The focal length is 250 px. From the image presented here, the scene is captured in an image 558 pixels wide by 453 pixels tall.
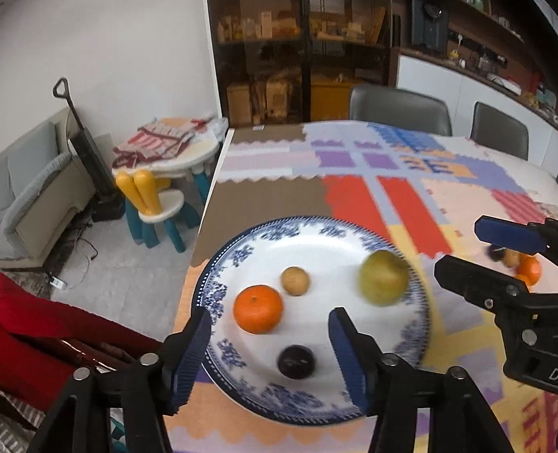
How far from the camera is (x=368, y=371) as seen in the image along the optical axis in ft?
0.216

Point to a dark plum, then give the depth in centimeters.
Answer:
[295,362], 15.2 centimeters

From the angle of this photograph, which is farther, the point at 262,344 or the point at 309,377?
the point at 262,344

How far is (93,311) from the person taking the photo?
3.133 ft

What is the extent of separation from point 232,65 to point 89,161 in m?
1.128

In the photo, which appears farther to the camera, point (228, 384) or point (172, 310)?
point (172, 310)

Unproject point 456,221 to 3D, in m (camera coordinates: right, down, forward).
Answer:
(0.266, -0.015, 0.300)

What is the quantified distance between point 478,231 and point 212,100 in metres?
1.529

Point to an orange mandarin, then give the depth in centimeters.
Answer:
[258,308], 17.6 centimeters

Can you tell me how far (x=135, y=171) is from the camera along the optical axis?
961mm

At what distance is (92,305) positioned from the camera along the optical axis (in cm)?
98.3

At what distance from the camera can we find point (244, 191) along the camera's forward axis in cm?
35.7

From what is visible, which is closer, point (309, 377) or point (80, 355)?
point (309, 377)

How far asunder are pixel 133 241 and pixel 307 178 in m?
1.339

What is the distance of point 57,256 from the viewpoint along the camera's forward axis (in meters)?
1.236

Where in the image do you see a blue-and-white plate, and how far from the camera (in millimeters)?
(232, 253), 249 millimeters

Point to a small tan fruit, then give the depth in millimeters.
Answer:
(295, 280), 210 millimeters

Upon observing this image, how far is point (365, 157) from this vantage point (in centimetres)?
43.5

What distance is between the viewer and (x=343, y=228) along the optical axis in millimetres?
273

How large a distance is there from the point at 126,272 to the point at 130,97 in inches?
43.62

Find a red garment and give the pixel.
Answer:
[32,330]

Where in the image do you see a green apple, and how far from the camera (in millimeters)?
(384, 278), 185 millimeters

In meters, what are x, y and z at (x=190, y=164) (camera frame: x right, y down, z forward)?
(-0.380, -0.278, 1.006)
